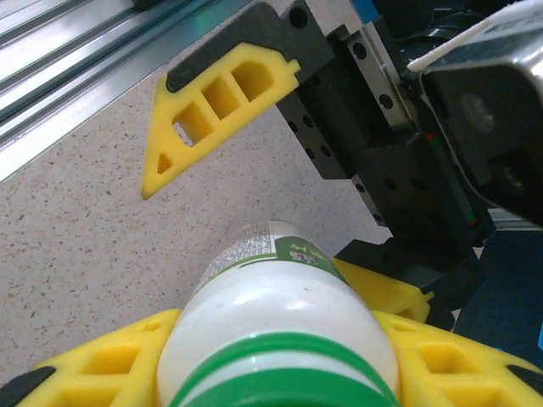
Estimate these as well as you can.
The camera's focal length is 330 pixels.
Question: Could you estimate how far the point at 310,93 is from the camera? Use a full sentence.
Answer: Seen from the camera, the point at 310,93 lies at a depth of 140 millimetres.

Question: whether the point at 235,350 is farther from the viewer than the point at 60,127
Answer: nope

Question: So how far away from us is the point at 79,193 in this picture? Use a full sentence.
Answer: In camera coordinates, the point at 79,193 has a depth of 313 millimetres.

Question: In this photo, does the point at 97,290 lie less than 200 millimetres from the point the shot was taken from?
Answer: nope

Question: Depth of the point at 14,289 from the viewer? Use a full sentence.
Answer: Seen from the camera, the point at 14,289 lies at a depth of 280 millimetres.

Question: How far is it from the point at 60,127 over to the point at 235,350? Use a full sentence.
Answer: The point at 235,350 lies at a distance from the point at 60,127 of about 334 millimetres.

Question: How far is the point at 75,105 from where the picture was taken? Use a full sentence.
Answer: The camera's distance to the point at 75,105 comes out to 317 millimetres.

